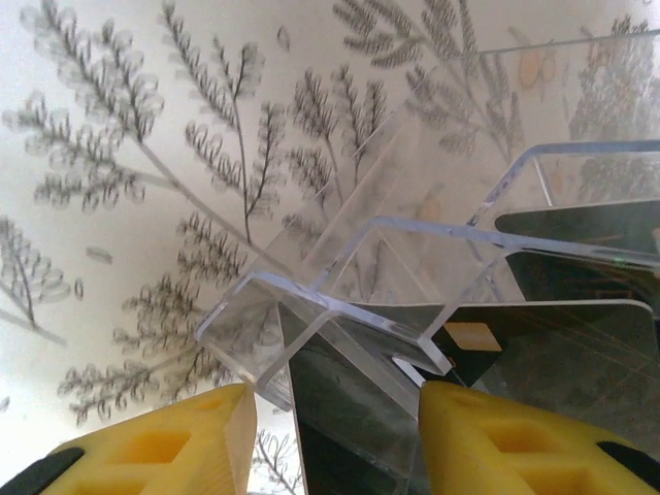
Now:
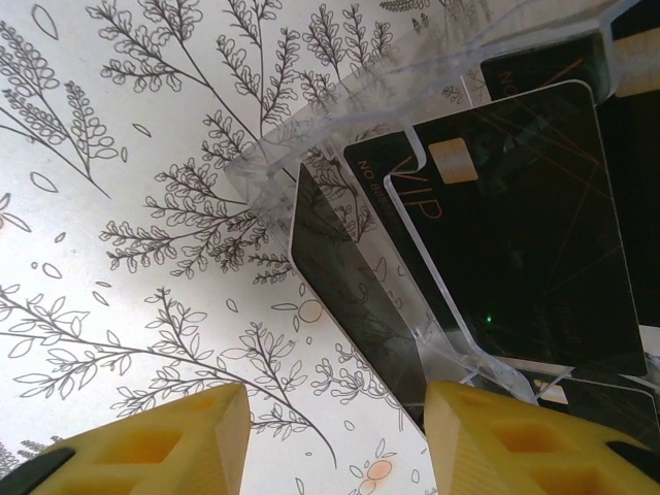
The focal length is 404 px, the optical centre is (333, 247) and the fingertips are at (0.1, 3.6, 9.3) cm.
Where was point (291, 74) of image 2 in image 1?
[277, 155]
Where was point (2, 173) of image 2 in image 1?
out of view
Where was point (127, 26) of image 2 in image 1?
[64, 129]
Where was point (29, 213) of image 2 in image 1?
out of view
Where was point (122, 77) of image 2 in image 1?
[64, 197]
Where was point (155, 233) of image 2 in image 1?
[129, 368]
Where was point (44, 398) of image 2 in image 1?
out of view
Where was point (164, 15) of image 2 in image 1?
[113, 110]
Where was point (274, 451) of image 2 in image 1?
out of view
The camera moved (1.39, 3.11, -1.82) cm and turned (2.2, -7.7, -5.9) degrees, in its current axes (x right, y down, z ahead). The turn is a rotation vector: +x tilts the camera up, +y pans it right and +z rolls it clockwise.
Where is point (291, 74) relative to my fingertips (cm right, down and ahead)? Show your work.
Match in image 1: (277, 155)
Lens distortion: small
With the camera's turn undone = (277, 155) rotated by (-2.2, 7.7, 5.9) degrees = (341, 169)
Parallax in y = 169 - 74 = 95 px
Pixels from centre = 169 - 247 = -78 px
Depth = (focal length * move down - pixels from centre * move ahead) / parallax = (404 * 3.11 - (-78) * (-1.82)) / 95 = (1256.44 - 141.96) / 95 = 1114.48 / 95 = 11.7 cm
Right of the camera = (x - centre x) * depth / focal length = (291 - 333) * 11.7 / 404 = -1.2 cm
Down from the camera = (y - centre y) * depth / focal length = (74 - 247) * 11.7 / 404 = -5.0 cm
Offset = (right, down, depth) - fingertips = (-1.2, -5.0, 11.7) - (0.1, 3.6, 9.3) = (-1.3, -8.6, 2.4) cm
Would the fingertips close on that exact spot? no
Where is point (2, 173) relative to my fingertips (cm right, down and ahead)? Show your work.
Match in image 1: out of view, so can't triangulate
Estimated depth: about 9.6 cm
Right of the camera = (x - centre x) * depth / focal length = (2 - 333) * 9.6 / 404 = -7.9 cm
Down from the camera = (y - centre y) * depth / focal length = (173 - 247) * 9.6 / 404 = -1.8 cm
Offset = (right, down, depth) - fingertips = (-7.9, -1.8, 9.6) - (0.1, 3.6, 9.3) = (-8.0, -5.4, 0.3) cm
Would the fingertips close on that exact spot? no
